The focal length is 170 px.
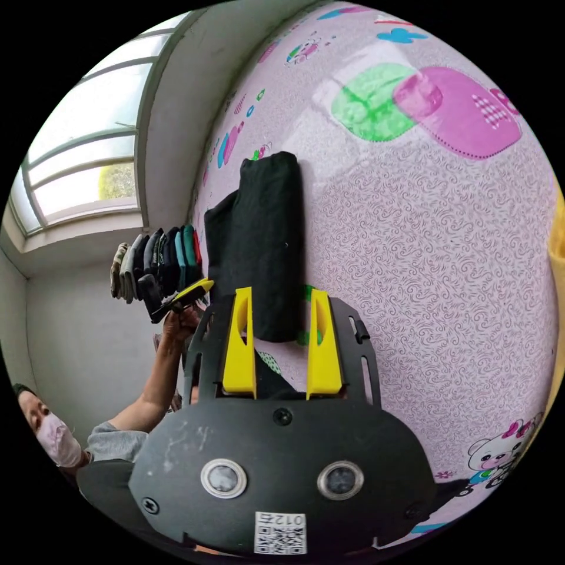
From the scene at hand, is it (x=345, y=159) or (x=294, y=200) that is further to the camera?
(x=294, y=200)

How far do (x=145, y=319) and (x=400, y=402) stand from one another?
2.71 m

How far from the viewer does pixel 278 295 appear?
10.70 inches

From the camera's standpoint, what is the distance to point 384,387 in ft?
0.59

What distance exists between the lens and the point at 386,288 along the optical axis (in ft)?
0.58

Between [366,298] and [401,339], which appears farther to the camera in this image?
[366,298]

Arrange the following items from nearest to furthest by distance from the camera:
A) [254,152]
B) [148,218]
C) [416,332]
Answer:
[416,332]
[254,152]
[148,218]

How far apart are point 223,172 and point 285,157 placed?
0.53 meters

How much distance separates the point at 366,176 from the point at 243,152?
0.48 m

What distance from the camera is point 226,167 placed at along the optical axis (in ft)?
1.89

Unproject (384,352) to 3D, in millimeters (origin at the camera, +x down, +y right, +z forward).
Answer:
(82, 129, 181)

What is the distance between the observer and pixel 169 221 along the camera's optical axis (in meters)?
1.61

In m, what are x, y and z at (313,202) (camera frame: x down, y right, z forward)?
(-0.141, 0.048, 0.247)

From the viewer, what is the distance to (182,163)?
40.77 inches

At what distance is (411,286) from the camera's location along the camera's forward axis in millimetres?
152

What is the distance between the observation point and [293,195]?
0.25 meters

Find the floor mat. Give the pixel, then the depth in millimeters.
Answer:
(424, 235), 133 millimeters

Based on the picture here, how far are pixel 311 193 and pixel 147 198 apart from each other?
6.060 ft
